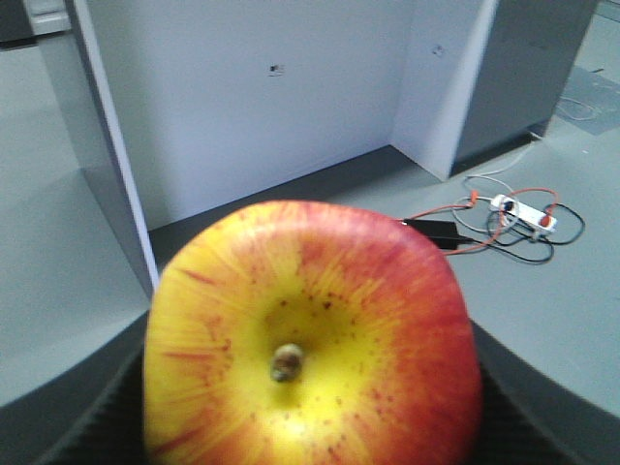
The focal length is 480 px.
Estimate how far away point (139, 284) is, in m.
1.424
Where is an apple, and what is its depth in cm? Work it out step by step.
Location: (311, 339)
Edges: (147, 332), (472, 332)
Size in the image = 472 - 147 = 325 px
Actual size ≈ 5.9 cm
Depth = focal length × actual size / size in the image = 480 × 5.9 / 325 = 8.7 cm
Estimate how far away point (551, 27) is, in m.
1.704
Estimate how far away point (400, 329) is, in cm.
8.6
